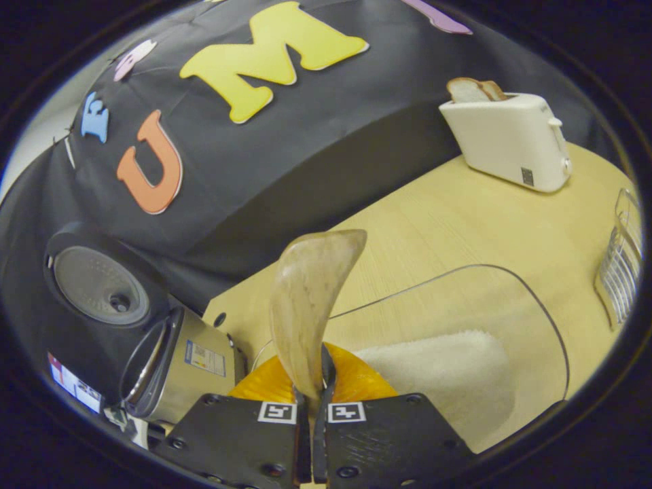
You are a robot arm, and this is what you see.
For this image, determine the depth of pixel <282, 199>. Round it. 52 cm
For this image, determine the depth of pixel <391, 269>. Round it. 31 cm
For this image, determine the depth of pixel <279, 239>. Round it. 60 cm
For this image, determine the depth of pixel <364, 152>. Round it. 44 cm
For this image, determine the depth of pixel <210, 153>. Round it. 45 cm
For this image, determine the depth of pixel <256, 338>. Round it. 37 cm
